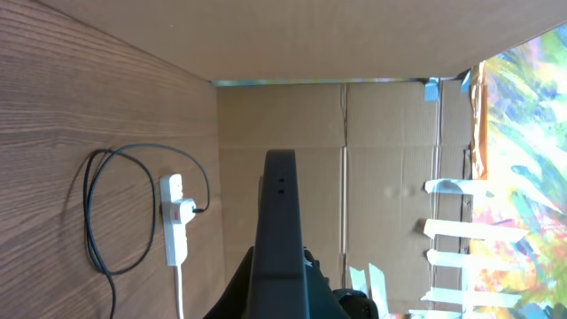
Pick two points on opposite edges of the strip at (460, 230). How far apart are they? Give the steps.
True size: about 31.8 cm
Edge pixels: (424, 227), (522, 236)
Size in pixels = sqrt((522 - 424)^2 + (236 - 227)^2) = 98 px
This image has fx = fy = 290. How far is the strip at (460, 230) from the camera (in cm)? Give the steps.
Depth = focal length * true size / size in pixels = 290 * 31.8 / 98 = 94.1 cm
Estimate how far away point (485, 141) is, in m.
0.935
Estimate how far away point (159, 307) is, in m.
0.610
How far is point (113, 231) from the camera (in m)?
0.474
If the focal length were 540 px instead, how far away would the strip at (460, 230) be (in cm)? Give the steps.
Depth = focal length * true size / size in pixels = 540 * 31.8 / 98 = 175.2 cm
